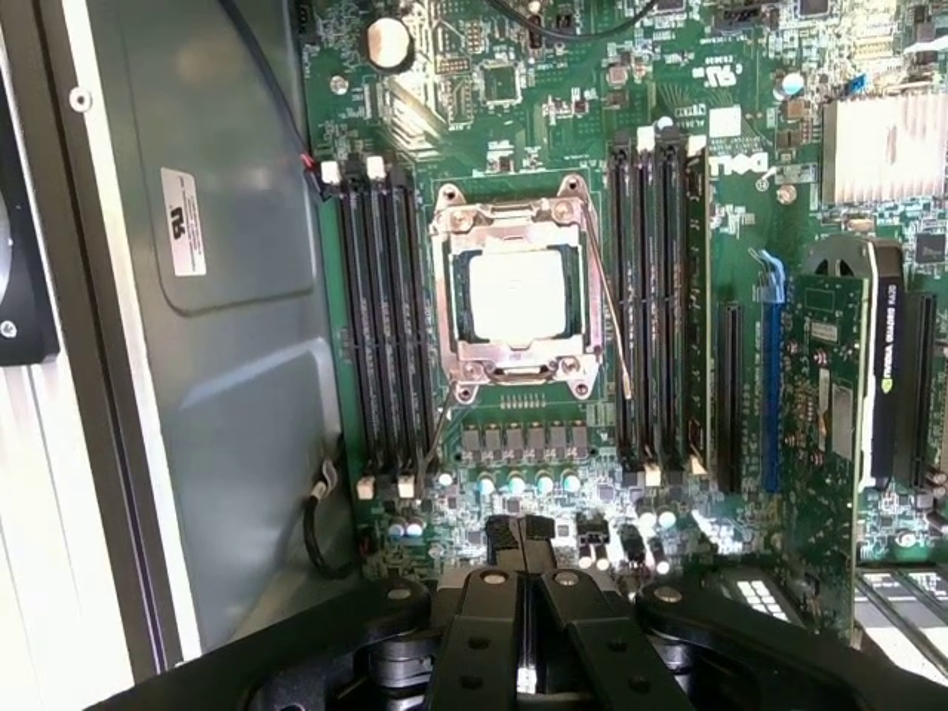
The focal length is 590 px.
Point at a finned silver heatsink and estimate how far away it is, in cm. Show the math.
Position in the image: (883, 141)
Endpoints: (885, 97), (885, 200)
Apparent size = 200 - 97 = 103 px
True size ≈ 4.2 cm
Depth = focal length * true size / apparent size = 590 * 4.2 / 103 = 24.1 cm
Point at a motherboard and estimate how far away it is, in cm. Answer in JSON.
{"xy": [637, 259], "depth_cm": 26.4}
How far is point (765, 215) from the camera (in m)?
0.258
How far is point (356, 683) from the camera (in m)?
0.093
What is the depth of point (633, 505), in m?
0.288
